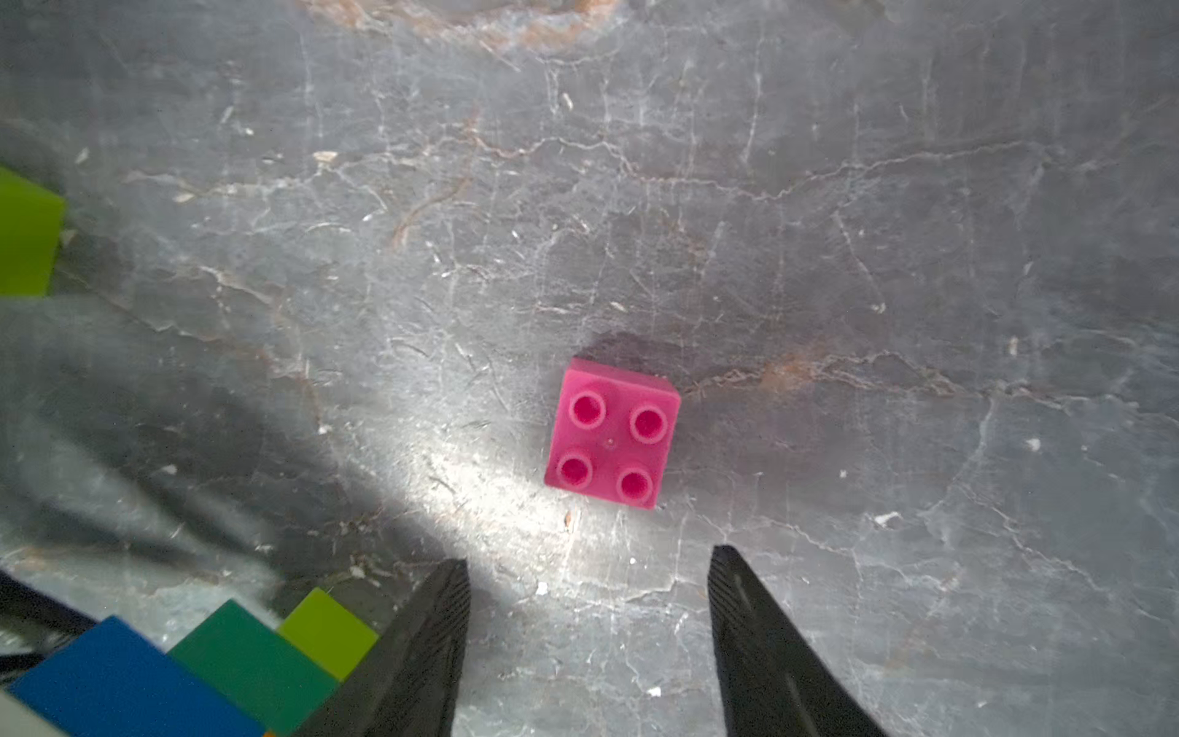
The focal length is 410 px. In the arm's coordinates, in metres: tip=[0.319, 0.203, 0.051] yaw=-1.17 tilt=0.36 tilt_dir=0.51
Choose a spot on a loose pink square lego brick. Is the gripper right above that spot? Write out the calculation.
Loose pink square lego brick: pixel (611, 433)
Going straight down, the gripper lands at: (587, 508)
Gap right in the image ≈ 0.006 m
Gap up in the image ≈ 0.030 m
Image right, in the arm's axes = (cos(yaw), sin(yaw)) = (cos(-1.17), sin(-1.17)) = (0.390, -0.921)
Image up, in the arm's axes = (-sin(yaw), cos(yaw)) = (0.921, 0.390)
Move = gap right * image right + gap up * image up = 0.006 * (0.390, -0.921) + 0.030 * (0.921, 0.390) = (0.030, 0.006) m
Target = tip + move = (0.319, 0.203) + (0.030, 0.006) = (0.349, 0.209) m
Length of the move = sqrt(0.030^2 + 0.006^2) = 0.031 m
Lined up (within 0.02 m)? 0.031 >= 0.02, so no
